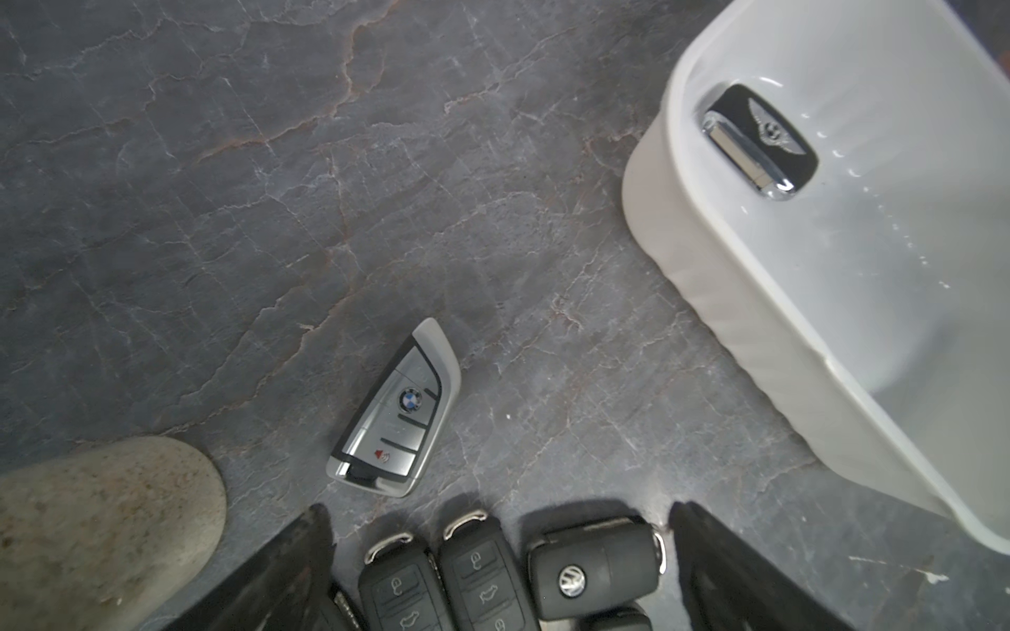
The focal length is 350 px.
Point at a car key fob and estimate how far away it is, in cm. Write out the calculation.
Position in the image: (380, 454)
Edges: (370, 390), (440, 432)
Span in the image = √((440 − 370)² + (432 − 390)²) = 82 px
Real span ≈ 3.6 cm
Depth = focal length × real span ÷ span in the image = 350 × 3.6 ÷ 82 = 15.4 cm
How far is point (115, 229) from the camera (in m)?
0.163
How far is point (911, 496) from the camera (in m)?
0.157
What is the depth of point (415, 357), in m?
0.165
